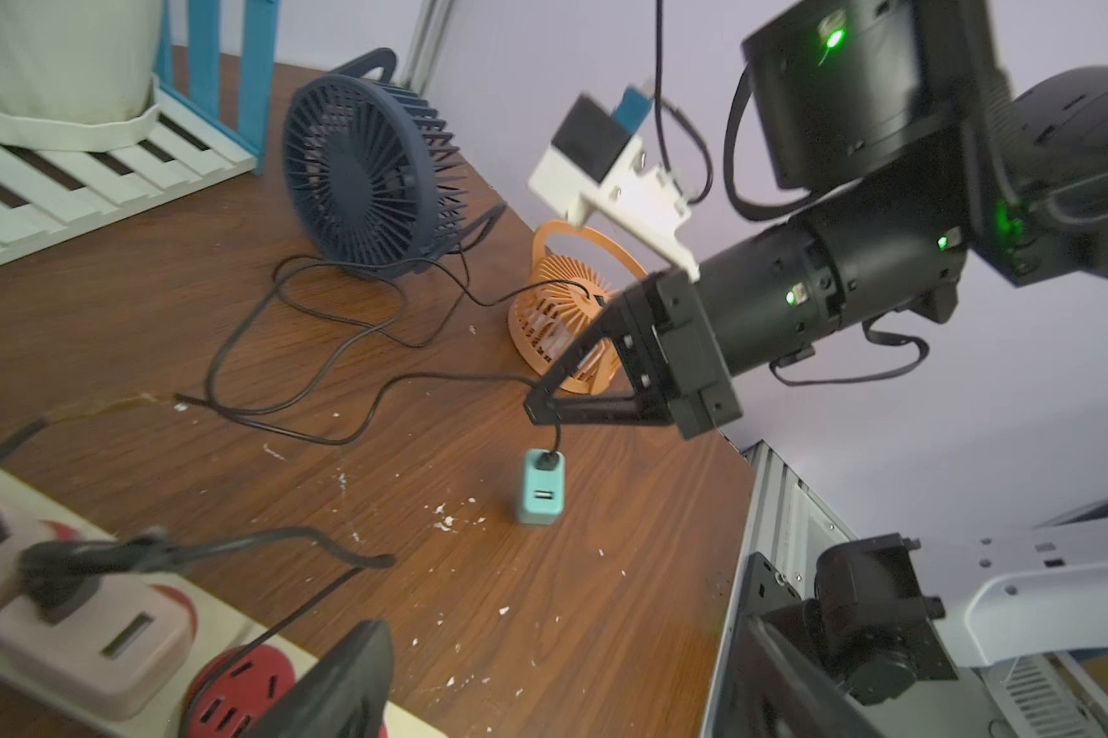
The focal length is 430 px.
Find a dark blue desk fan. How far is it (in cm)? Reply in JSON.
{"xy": [358, 170], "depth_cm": 31.8}
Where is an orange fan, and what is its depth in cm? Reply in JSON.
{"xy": [560, 315], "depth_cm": 40.0}
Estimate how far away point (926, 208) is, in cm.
17.7
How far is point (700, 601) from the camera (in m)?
0.38
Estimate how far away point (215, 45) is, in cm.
31.2
